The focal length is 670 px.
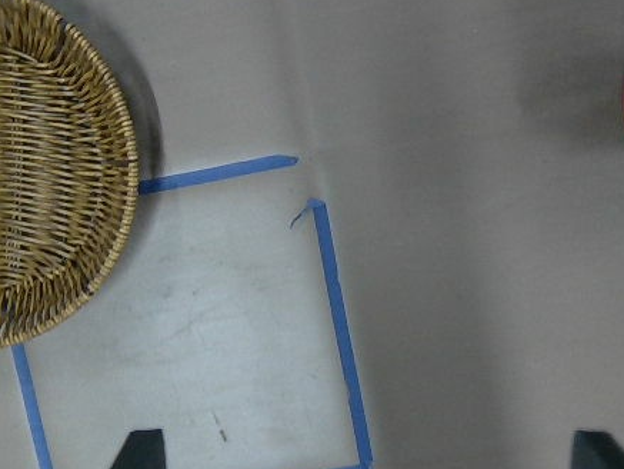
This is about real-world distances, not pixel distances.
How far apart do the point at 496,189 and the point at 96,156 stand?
0.277 meters

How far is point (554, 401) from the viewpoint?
479 millimetres

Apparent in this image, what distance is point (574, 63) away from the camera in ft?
1.480

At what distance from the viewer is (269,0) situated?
450mm

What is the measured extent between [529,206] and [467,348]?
108mm

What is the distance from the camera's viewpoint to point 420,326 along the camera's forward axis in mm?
475

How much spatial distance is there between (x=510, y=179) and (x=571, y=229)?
0.182 feet

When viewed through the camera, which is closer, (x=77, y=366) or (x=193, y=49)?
(x=193, y=49)

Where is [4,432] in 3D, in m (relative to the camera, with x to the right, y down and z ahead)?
(-0.227, 0.147, 0.492)

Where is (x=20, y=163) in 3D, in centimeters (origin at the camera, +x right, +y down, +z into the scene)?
(-20.3, -4.9, 46.2)

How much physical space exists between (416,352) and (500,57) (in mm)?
212

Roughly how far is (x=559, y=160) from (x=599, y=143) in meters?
0.029

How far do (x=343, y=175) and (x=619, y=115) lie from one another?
19.2 cm

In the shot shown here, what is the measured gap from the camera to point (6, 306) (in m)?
0.465

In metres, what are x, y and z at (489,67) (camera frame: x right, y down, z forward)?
(0.120, -0.113, 0.453)

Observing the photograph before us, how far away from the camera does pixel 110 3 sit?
0.452 meters

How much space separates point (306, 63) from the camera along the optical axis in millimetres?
455

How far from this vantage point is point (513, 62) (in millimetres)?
452

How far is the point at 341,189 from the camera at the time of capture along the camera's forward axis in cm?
46.6
